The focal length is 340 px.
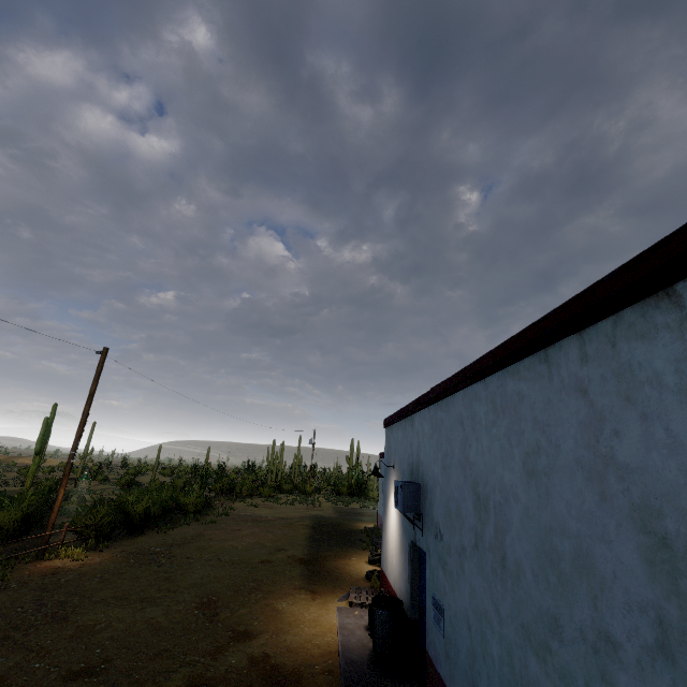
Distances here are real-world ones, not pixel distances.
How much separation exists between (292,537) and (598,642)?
16.7m

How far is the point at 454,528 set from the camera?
5016 mm

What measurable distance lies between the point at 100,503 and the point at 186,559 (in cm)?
534

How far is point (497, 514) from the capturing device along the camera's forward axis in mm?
3855

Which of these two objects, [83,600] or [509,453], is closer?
[509,453]

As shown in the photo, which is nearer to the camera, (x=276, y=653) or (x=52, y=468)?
(x=276, y=653)

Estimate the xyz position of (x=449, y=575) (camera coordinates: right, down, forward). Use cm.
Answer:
(156, 342, 506)

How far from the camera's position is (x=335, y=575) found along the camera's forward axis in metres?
11.5

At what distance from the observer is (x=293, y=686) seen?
19.3 ft

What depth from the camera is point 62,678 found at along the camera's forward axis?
18.3 ft

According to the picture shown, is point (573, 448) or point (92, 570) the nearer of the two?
point (573, 448)

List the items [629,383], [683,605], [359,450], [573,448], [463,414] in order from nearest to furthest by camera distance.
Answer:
[683,605], [629,383], [573,448], [463,414], [359,450]

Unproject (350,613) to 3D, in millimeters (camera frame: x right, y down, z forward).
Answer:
(177, 6865, 8734)

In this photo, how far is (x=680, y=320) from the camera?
2.01 meters

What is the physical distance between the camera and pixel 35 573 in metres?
10.4

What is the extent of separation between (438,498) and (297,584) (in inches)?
286

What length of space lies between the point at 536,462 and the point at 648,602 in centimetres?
127

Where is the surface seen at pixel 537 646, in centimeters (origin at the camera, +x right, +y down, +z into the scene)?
(169, 264, 299)

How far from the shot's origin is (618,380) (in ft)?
7.87

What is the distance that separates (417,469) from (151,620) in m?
6.75

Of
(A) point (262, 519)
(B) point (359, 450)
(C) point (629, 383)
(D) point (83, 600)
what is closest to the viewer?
(C) point (629, 383)

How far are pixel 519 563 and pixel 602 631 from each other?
3.42 ft

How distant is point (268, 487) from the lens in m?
35.3
